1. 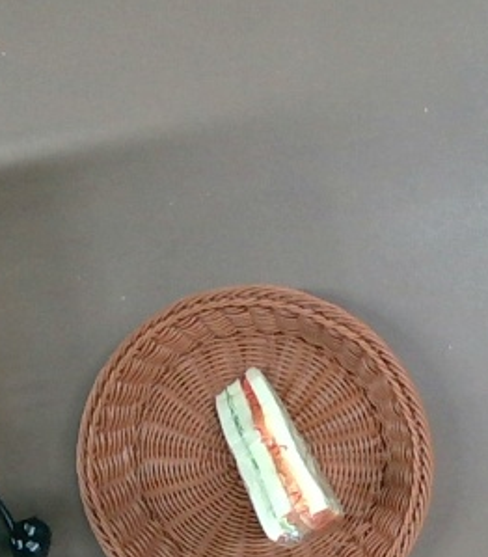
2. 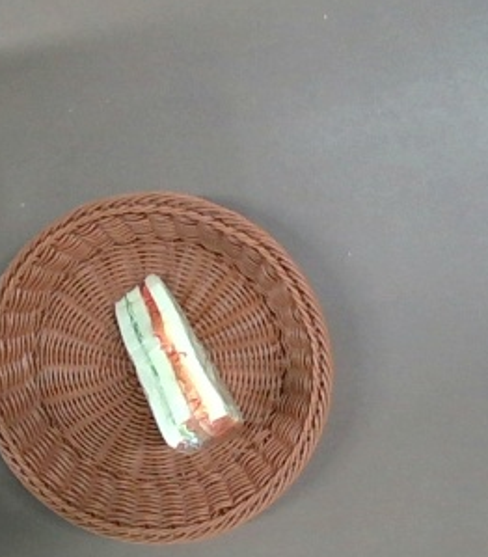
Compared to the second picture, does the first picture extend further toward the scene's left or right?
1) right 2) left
2)
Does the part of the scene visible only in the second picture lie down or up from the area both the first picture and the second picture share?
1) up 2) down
2)
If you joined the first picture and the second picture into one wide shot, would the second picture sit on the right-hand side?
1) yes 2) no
1)
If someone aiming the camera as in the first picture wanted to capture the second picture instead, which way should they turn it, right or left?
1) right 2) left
1)
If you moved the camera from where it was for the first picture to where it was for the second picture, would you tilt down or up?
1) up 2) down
2)
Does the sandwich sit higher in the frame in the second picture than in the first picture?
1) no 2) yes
2)
